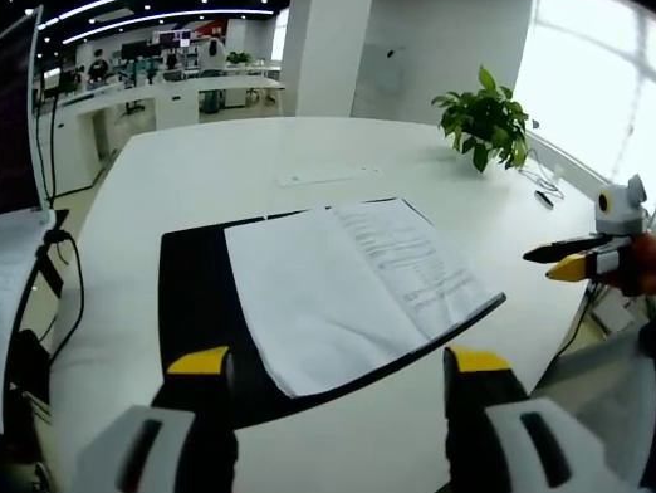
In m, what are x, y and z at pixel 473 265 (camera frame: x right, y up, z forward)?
(0.251, -0.037, 0.411)

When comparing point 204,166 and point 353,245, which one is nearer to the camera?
point 353,245

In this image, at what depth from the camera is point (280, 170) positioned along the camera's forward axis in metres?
0.618

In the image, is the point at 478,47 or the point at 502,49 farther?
the point at 478,47

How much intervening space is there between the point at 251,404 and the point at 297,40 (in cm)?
310.9

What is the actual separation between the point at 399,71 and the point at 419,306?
329.5 centimetres

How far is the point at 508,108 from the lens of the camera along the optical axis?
690 mm

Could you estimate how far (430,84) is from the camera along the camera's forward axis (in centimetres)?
239.1

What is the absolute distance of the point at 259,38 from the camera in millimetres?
5446

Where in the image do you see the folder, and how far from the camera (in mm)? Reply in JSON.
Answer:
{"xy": [191, 293], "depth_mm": 312}

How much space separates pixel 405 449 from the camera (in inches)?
7.78

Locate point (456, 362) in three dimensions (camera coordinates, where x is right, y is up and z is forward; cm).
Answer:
(5.1, -4.7, 9.0)

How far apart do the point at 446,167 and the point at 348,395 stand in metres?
0.817

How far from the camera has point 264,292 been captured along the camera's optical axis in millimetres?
332

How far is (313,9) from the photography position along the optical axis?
1883 millimetres

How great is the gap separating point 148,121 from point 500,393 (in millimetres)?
4999

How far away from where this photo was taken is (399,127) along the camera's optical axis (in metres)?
1.181

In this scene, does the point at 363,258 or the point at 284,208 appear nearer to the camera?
the point at 363,258
